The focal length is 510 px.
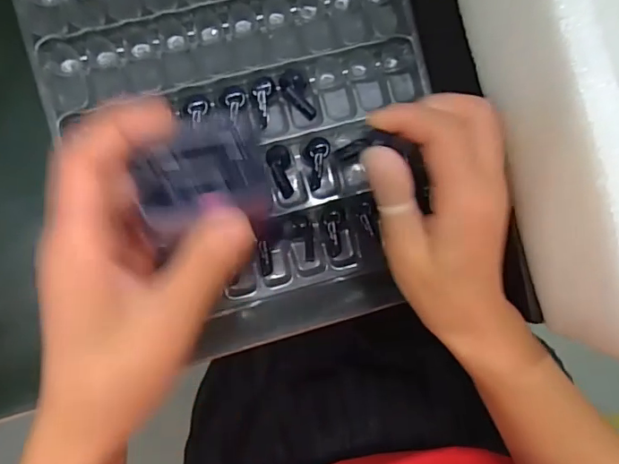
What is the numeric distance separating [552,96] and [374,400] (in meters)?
0.300

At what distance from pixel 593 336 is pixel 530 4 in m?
0.165

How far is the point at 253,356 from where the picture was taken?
482 mm

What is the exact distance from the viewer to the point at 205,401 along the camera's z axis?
491 mm

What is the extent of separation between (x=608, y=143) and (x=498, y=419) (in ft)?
0.626

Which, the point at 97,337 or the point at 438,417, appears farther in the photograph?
the point at 438,417

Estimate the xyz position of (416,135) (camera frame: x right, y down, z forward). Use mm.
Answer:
(54, -49, 255)

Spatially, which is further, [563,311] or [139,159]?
[563,311]

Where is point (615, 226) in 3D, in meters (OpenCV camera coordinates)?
(0.133, -0.003, 0.215)

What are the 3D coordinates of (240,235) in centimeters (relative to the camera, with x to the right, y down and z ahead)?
(-3.1, 0.1, 23.0)

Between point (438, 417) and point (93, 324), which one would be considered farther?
point (438, 417)

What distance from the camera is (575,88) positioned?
0.703 feet

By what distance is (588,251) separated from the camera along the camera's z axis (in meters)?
0.236

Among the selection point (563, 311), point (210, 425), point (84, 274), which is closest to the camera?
point (84, 274)

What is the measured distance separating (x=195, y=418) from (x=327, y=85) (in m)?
0.330

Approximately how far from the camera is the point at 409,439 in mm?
408

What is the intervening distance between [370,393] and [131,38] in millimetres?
337

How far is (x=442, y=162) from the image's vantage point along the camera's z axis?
25.1 cm

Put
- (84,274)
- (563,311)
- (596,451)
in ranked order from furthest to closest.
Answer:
(596,451)
(563,311)
(84,274)

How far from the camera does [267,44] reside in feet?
1.162

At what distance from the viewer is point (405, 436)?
409 millimetres

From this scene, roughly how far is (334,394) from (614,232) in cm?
28.8

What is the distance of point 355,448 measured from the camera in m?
0.402
